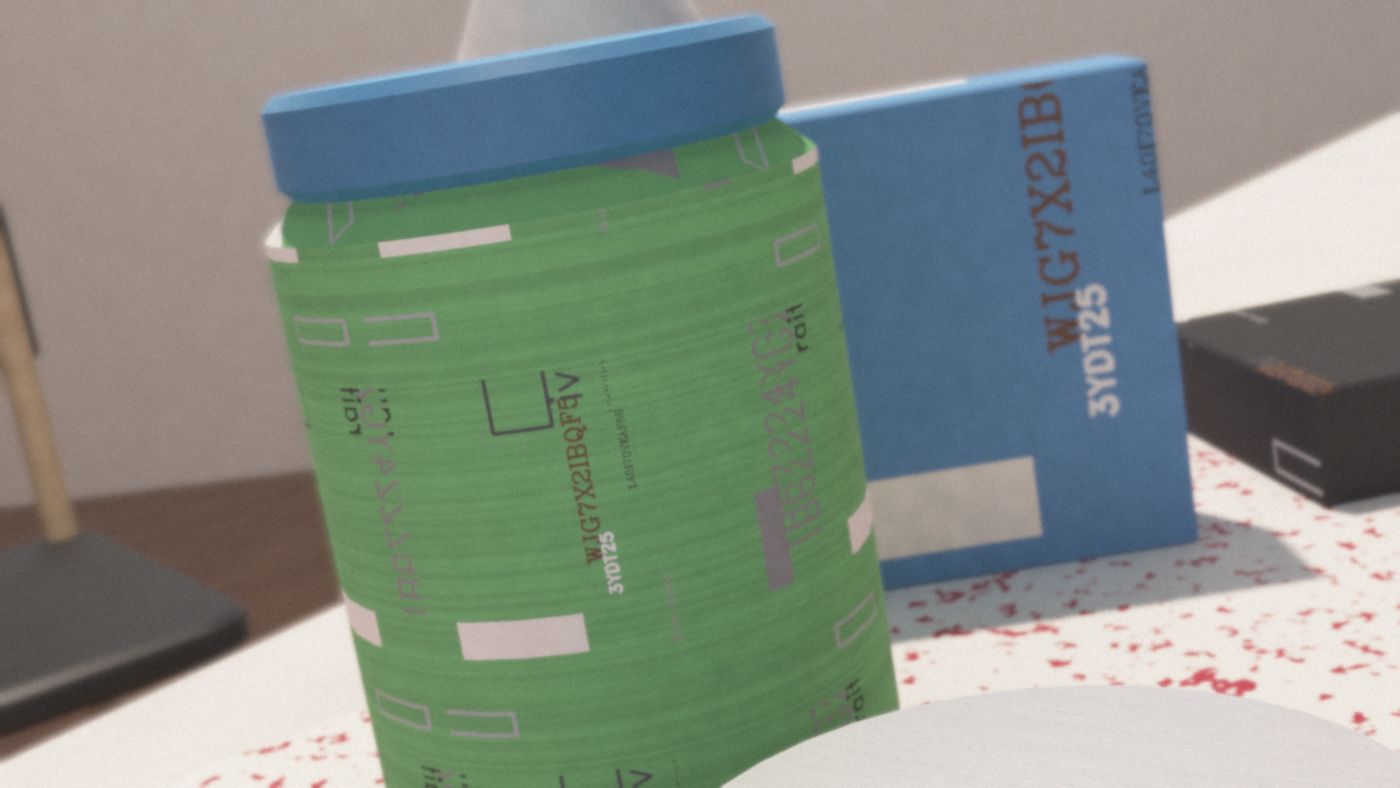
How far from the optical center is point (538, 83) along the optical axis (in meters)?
0.221

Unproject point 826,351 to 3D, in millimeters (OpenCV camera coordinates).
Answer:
(18, -6, 249)

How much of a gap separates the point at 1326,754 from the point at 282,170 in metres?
0.153

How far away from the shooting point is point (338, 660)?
368mm

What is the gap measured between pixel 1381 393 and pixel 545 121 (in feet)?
0.657

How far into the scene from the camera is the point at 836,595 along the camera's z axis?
0.819 ft

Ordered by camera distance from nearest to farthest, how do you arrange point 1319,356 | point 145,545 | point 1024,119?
1. point 1024,119
2. point 1319,356
3. point 145,545

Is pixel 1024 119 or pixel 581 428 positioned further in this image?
pixel 1024 119

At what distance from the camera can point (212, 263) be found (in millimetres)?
3687

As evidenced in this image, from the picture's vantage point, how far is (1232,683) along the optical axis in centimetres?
27.7

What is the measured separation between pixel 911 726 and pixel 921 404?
0.144 meters

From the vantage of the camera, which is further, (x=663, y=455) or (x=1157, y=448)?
(x=1157, y=448)

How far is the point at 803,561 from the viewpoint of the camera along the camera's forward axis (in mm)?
244

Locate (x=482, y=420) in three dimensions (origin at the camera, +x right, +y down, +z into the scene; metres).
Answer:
(-0.028, 0.003, 0.228)

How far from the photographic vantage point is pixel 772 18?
11.098 ft

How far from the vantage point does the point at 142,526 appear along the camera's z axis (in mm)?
3516

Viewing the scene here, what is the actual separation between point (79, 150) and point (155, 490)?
742mm
